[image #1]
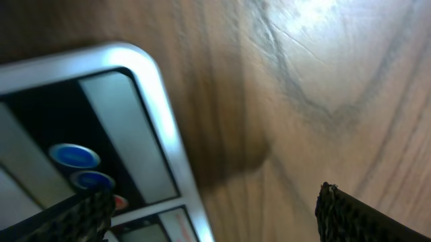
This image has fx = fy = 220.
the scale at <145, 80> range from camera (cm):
7.7
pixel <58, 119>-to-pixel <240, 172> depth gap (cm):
5.1
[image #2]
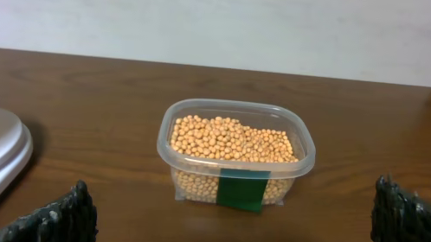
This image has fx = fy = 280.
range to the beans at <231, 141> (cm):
30.0
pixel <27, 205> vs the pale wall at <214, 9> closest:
pixel <27, 205>
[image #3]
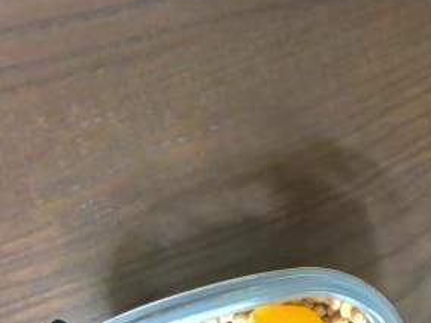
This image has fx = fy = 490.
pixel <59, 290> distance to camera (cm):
28.0
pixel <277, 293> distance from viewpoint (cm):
19.8
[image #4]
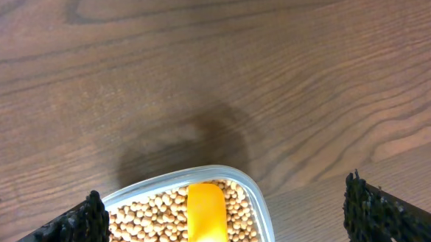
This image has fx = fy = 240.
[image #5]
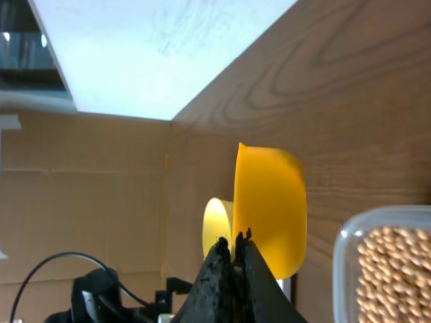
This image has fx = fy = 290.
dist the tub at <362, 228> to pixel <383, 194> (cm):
7.7
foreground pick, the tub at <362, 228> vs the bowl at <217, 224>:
tub
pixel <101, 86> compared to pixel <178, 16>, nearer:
pixel <178, 16>
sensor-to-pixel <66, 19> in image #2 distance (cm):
56.1
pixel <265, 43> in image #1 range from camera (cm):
9.0
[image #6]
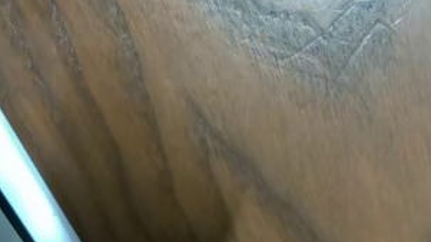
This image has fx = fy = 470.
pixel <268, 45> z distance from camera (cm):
11.4
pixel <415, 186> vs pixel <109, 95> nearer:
pixel <109, 95>
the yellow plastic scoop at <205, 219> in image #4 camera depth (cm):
18.6
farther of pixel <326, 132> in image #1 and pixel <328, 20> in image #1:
pixel <326, 132> in image #1
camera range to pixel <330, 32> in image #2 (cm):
57.9
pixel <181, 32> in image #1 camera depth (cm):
8.4
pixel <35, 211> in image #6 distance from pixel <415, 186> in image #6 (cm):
10.8
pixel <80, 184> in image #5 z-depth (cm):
108.6
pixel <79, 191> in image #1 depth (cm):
9.2
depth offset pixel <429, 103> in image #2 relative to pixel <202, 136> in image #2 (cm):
26.0
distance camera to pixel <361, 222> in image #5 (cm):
20.1
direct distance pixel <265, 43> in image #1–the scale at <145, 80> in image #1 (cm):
5.0
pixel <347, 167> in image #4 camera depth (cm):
29.2
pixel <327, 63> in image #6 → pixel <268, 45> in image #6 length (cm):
1.6
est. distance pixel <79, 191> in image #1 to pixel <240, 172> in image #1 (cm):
8.0
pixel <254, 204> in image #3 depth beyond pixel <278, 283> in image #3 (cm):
6.9
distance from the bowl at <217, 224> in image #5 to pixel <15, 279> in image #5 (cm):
92.1
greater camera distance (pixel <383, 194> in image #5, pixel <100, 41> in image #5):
pixel <100, 41> in image #5
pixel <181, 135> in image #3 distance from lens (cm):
27.2
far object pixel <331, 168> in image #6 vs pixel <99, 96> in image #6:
pixel <331, 168> in image #6
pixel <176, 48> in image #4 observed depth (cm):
26.9
